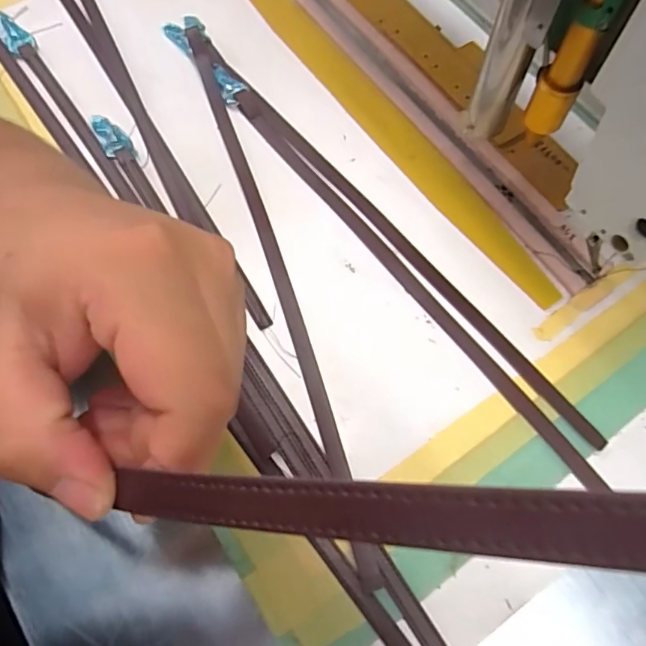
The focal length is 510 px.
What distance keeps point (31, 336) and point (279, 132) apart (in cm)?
34.6

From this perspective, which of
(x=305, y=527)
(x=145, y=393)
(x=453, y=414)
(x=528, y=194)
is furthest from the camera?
(x=528, y=194)

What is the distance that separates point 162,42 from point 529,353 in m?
0.435

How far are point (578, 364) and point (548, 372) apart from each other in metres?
0.023

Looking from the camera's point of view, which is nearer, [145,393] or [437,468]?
[145,393]

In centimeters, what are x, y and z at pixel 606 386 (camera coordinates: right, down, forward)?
(20.6, 4.6, 36.3)

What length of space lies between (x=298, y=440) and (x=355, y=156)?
0.249m

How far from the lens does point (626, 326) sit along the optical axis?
1.249 feet

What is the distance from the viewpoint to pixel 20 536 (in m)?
0.335

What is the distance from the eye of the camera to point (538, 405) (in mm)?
360

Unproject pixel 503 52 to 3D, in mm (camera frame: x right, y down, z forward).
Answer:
(117, -174, 328)

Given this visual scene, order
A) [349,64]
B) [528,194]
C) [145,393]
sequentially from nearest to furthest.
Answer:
[145,393], [528,194], [349,64]

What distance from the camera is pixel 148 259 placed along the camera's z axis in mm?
140

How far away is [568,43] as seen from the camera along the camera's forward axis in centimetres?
29.2

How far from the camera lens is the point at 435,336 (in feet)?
1.258

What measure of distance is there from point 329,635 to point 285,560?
0.164 feet

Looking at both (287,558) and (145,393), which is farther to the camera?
(287,558)

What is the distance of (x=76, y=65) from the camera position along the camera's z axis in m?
0.497

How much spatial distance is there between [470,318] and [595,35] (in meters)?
0.194

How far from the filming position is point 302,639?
30.9 cm

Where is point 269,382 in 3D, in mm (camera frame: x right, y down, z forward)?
(-37, 42, 366)

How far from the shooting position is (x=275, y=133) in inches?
17.71

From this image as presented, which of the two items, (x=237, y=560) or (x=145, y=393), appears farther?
(x=237, y=560)
